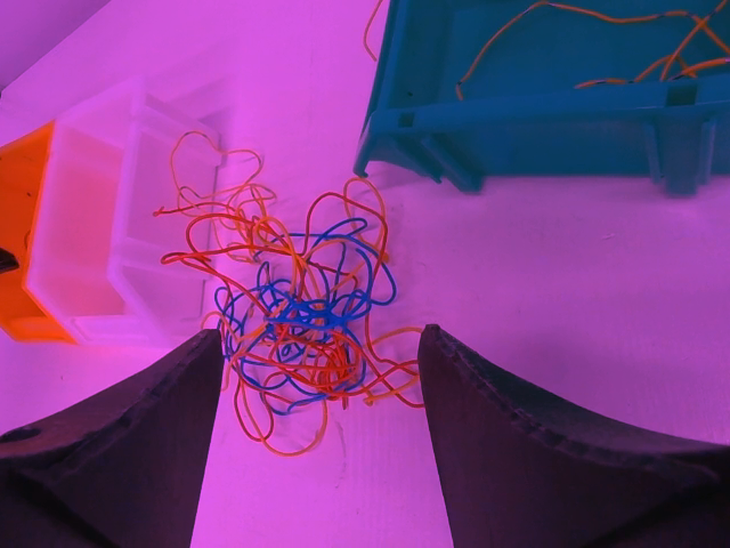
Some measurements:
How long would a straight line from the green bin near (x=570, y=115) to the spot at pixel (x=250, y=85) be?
11.2 inches
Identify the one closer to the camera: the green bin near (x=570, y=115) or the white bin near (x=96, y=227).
the green bin
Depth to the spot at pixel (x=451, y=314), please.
10.1 inches
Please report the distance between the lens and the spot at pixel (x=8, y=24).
23.5 inches
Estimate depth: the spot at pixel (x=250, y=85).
15.0 inches
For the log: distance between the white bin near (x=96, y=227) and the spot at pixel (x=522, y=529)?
18.0 inches
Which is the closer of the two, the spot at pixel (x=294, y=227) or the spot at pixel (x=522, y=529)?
the spot at pixel (x=522, y=529)
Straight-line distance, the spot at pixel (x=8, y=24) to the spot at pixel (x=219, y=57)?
16.0 inches
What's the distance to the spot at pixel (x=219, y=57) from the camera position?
16.2 inches
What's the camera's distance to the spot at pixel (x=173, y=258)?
13.5 inches
